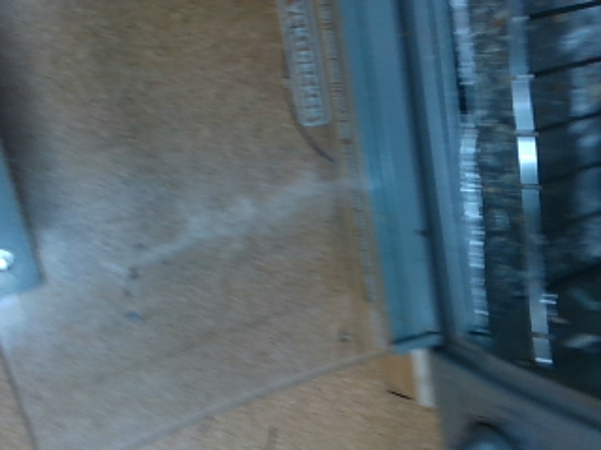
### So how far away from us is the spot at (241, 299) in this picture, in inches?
12.1in

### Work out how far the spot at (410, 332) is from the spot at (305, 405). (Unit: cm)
9.9cm

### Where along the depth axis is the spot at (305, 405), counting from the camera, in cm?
33.5cm

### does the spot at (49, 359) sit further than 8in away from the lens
Yes

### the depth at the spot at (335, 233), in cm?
31.9cm

